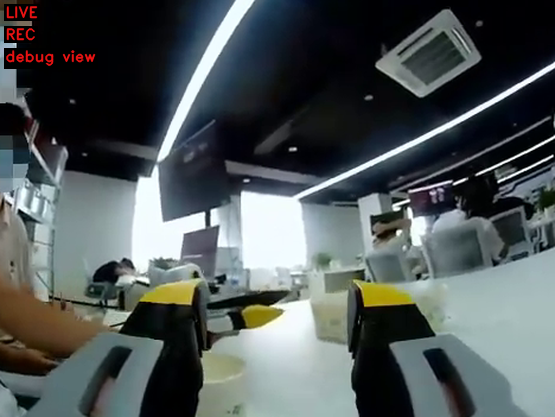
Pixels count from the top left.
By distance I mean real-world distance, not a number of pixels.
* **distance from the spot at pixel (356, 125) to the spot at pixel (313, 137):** 0.7 metres
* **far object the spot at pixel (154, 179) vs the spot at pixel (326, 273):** The spot at pixel (154, 179)
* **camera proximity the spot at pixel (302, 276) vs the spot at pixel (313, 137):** The spot at pixel (313, 137)
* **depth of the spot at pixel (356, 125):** 3.6 metres
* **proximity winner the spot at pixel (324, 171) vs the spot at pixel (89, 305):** The spot at pixel (89, 305)
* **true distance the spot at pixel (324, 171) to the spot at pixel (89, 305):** 5.4 metres
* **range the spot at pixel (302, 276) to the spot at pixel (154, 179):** 3.5 metres
